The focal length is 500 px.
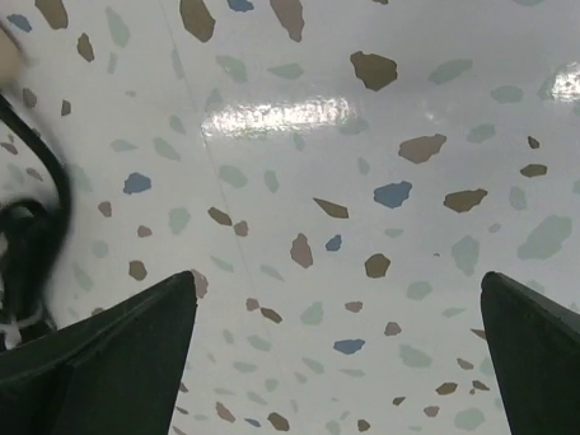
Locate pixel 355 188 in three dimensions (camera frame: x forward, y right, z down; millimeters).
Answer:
(231, 31, -13)

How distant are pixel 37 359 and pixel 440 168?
0.17m

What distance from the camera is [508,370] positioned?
4.70 inches

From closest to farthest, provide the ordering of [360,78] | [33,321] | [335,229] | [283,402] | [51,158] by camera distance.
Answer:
[360,78]
[335,229]
[51,158]
[283,402]
[33,321]

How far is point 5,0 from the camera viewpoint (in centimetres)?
24.0

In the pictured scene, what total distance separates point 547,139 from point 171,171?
177mm

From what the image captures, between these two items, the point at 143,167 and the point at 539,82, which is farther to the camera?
the point at 143,167

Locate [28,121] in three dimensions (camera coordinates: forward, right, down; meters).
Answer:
(0.274, -0.135, -0.050)

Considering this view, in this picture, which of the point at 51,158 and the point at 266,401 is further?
the point at 266,401

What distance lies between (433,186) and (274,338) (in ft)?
0.46

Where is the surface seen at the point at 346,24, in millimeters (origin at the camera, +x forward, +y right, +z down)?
(195, 22, -75)

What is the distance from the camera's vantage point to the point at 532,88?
0.18 meters

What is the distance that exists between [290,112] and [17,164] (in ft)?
0.55

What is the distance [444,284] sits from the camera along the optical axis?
242 millimetres

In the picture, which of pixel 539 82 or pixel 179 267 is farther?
pixel 179 267

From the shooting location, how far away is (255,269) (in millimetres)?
276

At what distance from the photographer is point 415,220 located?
0.23 metres

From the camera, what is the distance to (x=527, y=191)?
8.03 inches

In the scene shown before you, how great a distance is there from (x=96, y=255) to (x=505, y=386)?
255mm

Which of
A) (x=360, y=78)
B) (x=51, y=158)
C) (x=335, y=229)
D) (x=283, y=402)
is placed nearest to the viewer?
(x=360, y=78)

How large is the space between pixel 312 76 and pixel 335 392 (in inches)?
7.66

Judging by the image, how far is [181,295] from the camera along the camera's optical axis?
140 millimetres

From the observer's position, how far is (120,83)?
9.59 inches
